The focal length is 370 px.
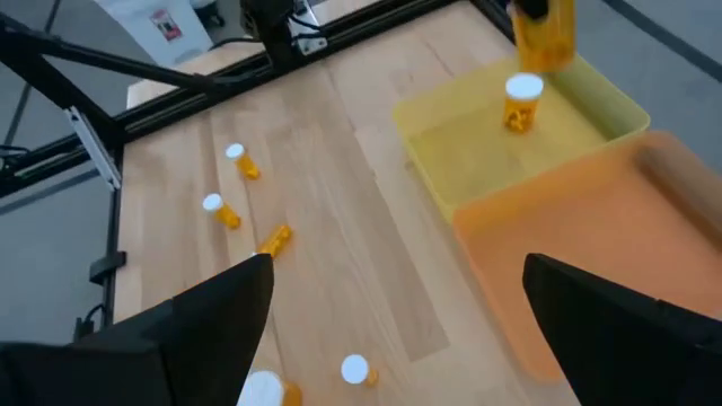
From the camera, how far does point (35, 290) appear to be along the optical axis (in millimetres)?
1681

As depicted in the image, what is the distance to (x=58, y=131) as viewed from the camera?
2333 millimetres

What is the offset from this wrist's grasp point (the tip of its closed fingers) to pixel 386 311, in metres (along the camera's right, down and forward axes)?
(0.018, 0.107, 0.318)

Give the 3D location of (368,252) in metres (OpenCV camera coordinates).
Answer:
(0.008, 0.061, 0.471)

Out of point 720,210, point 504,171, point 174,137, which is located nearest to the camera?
point 720,210

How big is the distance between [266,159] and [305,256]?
0.646 feet

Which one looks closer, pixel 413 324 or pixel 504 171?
pixel 413 324

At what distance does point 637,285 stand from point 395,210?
0.281 meters

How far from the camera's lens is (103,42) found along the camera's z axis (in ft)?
8.960

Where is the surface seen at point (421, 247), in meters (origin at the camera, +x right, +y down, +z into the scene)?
(0.074, 0.053, 0.457)

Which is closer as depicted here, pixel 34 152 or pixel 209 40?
pixel 34 152

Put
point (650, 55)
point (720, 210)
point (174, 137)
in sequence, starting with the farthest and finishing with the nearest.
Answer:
1. point (650, 55)
2. point (174, 137)
3. point (720, 210)

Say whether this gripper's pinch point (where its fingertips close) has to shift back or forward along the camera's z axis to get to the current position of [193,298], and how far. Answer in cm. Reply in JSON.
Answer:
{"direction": "back", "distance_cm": 3.4}

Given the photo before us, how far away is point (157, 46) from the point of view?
82.94 inches

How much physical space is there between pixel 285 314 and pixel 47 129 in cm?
283.8

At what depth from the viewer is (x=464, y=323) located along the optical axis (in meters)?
0.400

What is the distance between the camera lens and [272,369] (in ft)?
1.389

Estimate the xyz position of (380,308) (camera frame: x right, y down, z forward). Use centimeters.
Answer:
(2.2, 12.2, 43.0)

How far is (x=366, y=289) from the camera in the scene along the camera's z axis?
1.466 ft

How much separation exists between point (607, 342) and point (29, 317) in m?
2.213

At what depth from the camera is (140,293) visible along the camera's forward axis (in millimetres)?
520

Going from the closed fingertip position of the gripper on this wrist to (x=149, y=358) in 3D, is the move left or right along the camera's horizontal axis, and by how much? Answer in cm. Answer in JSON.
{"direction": "left", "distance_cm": 4.3}

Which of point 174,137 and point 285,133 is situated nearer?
point 285,133

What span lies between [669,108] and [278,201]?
1.603m

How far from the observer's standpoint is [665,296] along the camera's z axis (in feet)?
1.201

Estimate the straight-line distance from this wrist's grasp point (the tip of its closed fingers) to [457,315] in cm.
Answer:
32.9

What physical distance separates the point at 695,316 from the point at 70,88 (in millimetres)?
790
